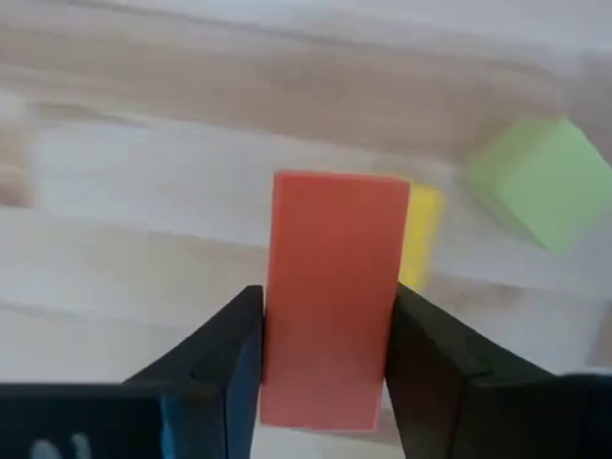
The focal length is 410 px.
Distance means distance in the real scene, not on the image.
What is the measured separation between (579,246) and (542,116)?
2.18 inches

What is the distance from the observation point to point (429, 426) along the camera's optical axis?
0.235 feet

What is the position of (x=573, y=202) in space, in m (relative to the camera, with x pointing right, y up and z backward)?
(0.086, 0.009, -0.141)

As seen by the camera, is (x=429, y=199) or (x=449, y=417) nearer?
(x=449, y=417)

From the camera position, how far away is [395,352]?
3.37 inches

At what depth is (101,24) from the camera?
0.142m

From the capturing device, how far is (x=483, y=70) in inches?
6.00

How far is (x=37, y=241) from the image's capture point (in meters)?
0.165

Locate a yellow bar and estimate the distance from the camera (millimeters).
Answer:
(421, 236), 159 millimeters

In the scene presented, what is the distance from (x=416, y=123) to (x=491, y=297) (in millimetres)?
80

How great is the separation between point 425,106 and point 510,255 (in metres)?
0.070

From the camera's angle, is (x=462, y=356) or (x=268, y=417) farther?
(x=268, y=417)

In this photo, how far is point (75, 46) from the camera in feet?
0.472

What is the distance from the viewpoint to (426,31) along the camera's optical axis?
148mm

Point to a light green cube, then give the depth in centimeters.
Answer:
(547,182), 13.8 centimeters

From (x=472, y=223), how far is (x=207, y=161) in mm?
107

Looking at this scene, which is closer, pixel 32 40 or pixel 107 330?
pixel 32 40

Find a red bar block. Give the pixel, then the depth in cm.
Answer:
[328, 300], 9.4 cm

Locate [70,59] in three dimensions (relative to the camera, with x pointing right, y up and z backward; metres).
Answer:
(-0.086, 0.062, -0.145)

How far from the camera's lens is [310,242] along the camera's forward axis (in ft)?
0.297
